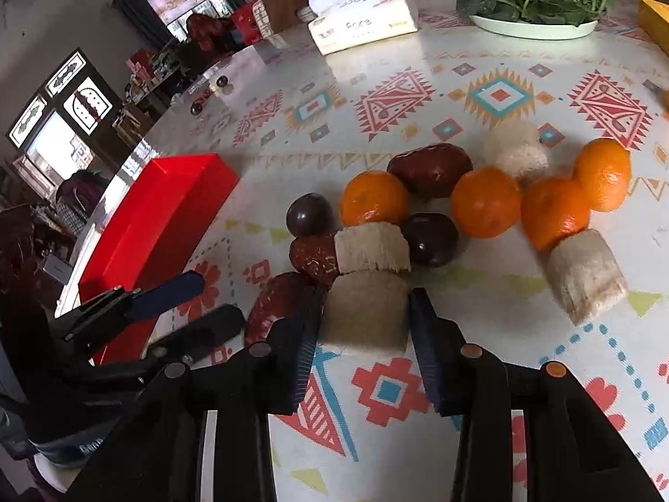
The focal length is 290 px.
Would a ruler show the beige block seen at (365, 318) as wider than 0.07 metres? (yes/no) no
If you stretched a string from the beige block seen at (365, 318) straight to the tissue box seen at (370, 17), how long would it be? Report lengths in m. The distance is about 0.353 metres.
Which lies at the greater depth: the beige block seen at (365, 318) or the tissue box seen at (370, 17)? I'd go with the tissue box.
